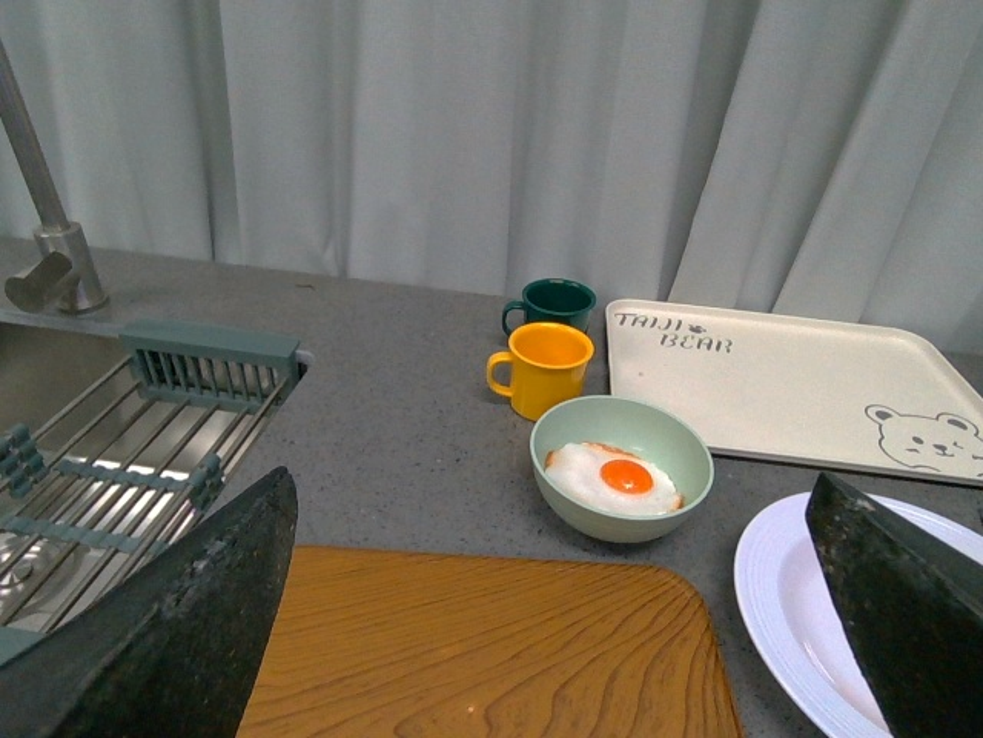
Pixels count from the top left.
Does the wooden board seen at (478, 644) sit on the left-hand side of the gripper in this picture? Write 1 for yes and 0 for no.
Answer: 1
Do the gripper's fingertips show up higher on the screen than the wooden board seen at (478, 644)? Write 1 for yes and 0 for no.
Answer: 1
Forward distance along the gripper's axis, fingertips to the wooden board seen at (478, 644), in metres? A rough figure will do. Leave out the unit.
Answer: 0.16
